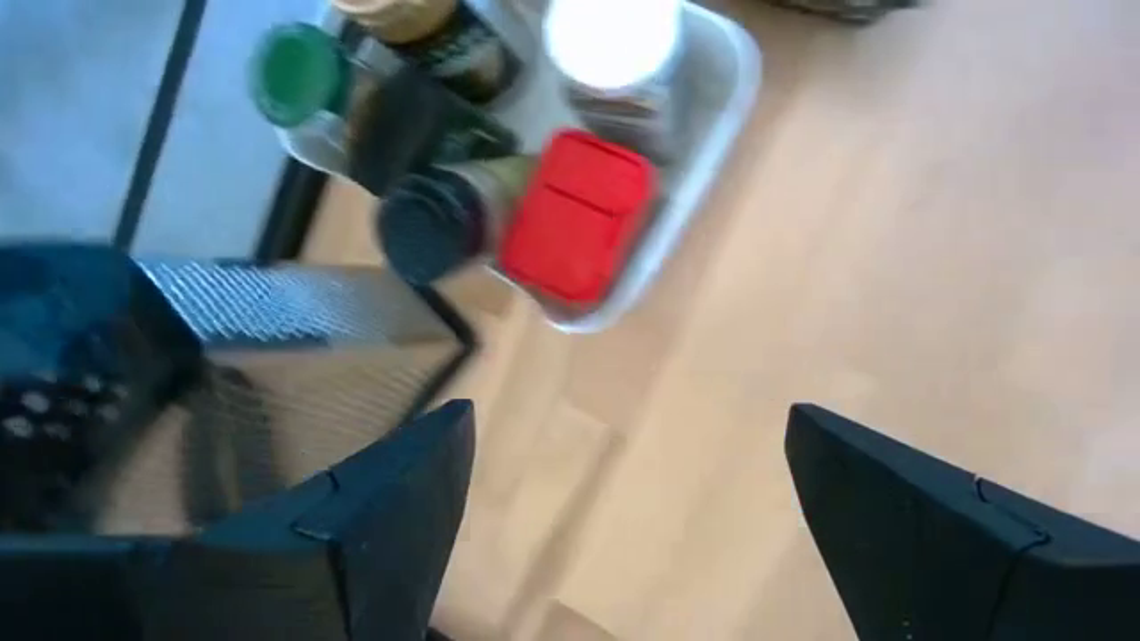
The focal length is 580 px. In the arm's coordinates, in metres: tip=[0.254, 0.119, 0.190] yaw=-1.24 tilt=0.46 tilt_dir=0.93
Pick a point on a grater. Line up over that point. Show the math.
Grater: pixel (268, 305)
Where the gripper would land: (700, 372)
Error right in the image ≈ -0.145 m
Error up in the image ≈ 0.030 m
Image right, in the arm's axes = (cos(yaw), sin(yaw)) = (cos(-1.24), sin(-1.24)) = (0.325, -0.946)
Image up, in the arm's axes = (-sin(yaw), cos(yaw)) = (0.946, 0.325)
Move = error right * image right + error up * image up = -0.145 * (0.325, -0.946) + 0.030 * (0.946, 0.325) = (-0.019, 0.147) m
New position = tip + move = (0.254, 0.119) + (-0.019, 0.147) = (0.235, 0.266) m
Distance to move = sqrt((-0.019)^2 + 0.147^2) = 0.148 m
Already lined up (within 0.02 m)? 0.148 >= 0.02, so no
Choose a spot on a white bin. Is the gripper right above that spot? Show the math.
White bin: pixel (686, 170)
Where the gripper would land: (700, 372)
Error right in the image ≈ 0.000 m
Error up in the image ≈ 0.087 m
Image right, in the arm's axes = (cos(yaw), sin(yaw)) = (cos(-1.24), sin(-1.24)) = (0.325, -0.946)
Image up, in the arm's axes = (-sin(yaw), cos(yaw)) = (0.946, 0.325)
Move = error right * image right + error up * image up = 0.000 * (0.325, -0.946) + 0.087 * (0.946, 0.325) = (0.082, 0.028) m
New position = tip + move = (0.254, 0.119) + (0.082, 0.028) = (0.336, 0.147) m
Distance to move = sqrt(0.082^2 + 0.028^2) = 0.087 m
Lined up (within 0.02 m)? 0.087 >= 0.02, so no
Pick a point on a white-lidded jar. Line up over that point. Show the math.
White-lidded jar: pixel (611, 36)
Where the gripper would land: (700, 372)
Error right in the image ≈ -0.021 m
Error up in the image ≈ 0.123 m
Image right, in the arm's axes = (cos(yaw), sin(yaw)) = (cos(-1.24), sin(-1.24)) = (0.325, -0.946)
Image up, in the arm's axes = (-sin(yaw), cos(yaw)) = (0.946, 0.325)
Move = error right * image right + error up * image up = -0.021 * (0.325, -0.946) + 0.123 * (0.946, 0.325) = (0.110, 0.060) m
New position = tip + move = (0.254, 0.119) + (0.110, 0.060) = (0.364, 0.179) m
Distance to move = sqrt(0.110^2 + 0.060^2) = 0.125 m
Already lined up (within 0.02 m)? 0.125 >= 0.02, so no
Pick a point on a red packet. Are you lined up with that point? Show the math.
Red packet: pixel (574, 212)
Where the gripper would land: (700, 372)
Error right in the image ≈ -0.045 m
Error up in the image ≈ 0.069 m
Image right, in the arm's axes = (cos(yaw), sin(yaw)) = (cos(-1.24), sin(-1.24)) = (0.325, -0.946)
Image up, in the arm's axes = (-sin(yaw), cos(yaw)) = (0.946, 0.325)
Move = error right * image right + error up * image up = -0.045 * (0.325, -0.946) + 0.069 * (0.946, 0.325) = (0.051, 0.065) m
New position = tip + move = (0.254, 0.119) + (0.051, 0.065) = (0.305, 0.184) m
Distance to move = sqrt(0.051^2 + 0.065^2) = 0.083 m
Lined up (within 0.02 m)? 0.083 >= 0.02, so no
